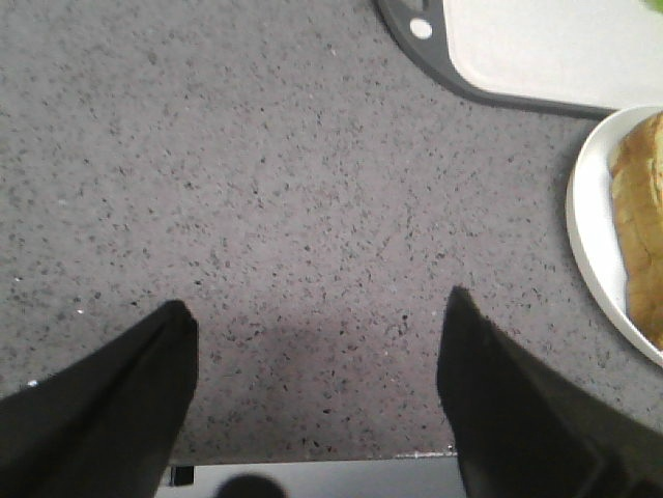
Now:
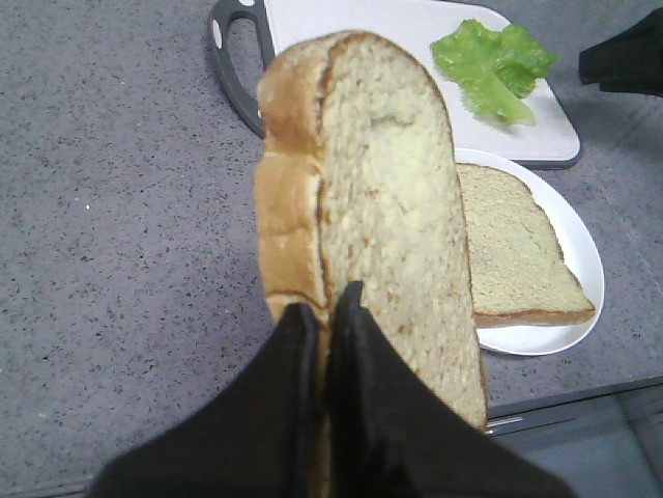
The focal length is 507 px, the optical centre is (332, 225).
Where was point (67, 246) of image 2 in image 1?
[170, 167]
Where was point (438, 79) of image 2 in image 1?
[641, 7]
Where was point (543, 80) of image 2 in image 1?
out of view
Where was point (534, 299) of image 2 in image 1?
out of view
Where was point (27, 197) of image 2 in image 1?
[129, 99]
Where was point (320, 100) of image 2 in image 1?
moved
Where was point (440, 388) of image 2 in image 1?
out of view
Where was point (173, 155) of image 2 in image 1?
[302, 67]
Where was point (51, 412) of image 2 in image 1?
hidden
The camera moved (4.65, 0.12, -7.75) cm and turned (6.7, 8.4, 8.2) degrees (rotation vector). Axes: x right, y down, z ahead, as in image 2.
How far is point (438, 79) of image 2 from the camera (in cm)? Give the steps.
Same point in image 1: (641, 7)
Lens distortion: small
Corrected for the turn = (641, 7) rotated by (-6.7, -8.4, -8.2) degrees = (511, 54)
Disparity in x = 511 - 438 = 73 px
Pixels from centre = 511 - 332 = 179 px
Depth = (focal length * move right - pixels from centre * move ahead) / disparity = (507 * 4.65 - 179 * (-7.75)) / 73 = (2357.55 - (-1387.25)) / 73 = 3744.8 / 73 = 51.3 cm
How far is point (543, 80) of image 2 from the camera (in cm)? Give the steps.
Same point in image 1: out of view, so can't triangulate
Depth by eye: about 56.2 cm
